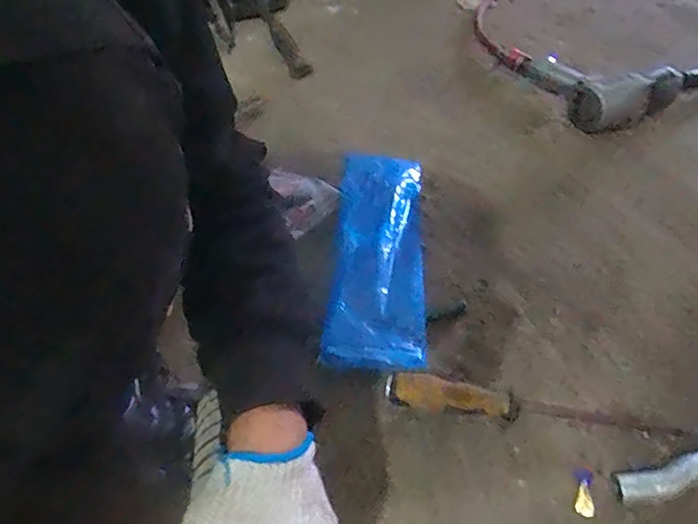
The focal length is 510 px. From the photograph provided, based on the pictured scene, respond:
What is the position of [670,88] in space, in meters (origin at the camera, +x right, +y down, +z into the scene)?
(0.455, -0.246, 0.704)

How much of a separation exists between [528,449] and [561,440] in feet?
0.104

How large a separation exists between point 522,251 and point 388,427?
276mm

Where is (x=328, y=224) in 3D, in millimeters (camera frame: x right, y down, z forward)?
(-26, -49, 667)

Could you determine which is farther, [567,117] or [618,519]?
[567,117]

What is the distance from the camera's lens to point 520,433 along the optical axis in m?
0.460

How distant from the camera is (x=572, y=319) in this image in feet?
1.767

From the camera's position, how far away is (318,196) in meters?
0.688

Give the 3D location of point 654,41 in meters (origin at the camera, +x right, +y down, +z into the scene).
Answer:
(0.592, -0.425, 0.964)

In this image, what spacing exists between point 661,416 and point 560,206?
0.991 feet

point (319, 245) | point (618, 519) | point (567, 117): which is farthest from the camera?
point (567, 117)

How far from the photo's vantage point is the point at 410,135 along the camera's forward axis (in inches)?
30.86

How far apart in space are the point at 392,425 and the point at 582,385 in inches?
7.44

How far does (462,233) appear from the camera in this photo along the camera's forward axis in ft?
2.141

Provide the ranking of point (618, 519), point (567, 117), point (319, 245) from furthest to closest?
point (567, 117)
point (319, 245)
point (618, 519)

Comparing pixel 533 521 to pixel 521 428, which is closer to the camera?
pixel 533 521

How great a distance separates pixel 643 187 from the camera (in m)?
0.645

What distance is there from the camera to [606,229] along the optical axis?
618 millimetres

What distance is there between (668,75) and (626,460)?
1.830ft

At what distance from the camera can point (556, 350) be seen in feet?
1.705

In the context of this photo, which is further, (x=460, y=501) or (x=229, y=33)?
(x=229, y=33)

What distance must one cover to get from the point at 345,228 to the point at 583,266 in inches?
11.41

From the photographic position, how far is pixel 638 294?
543mm
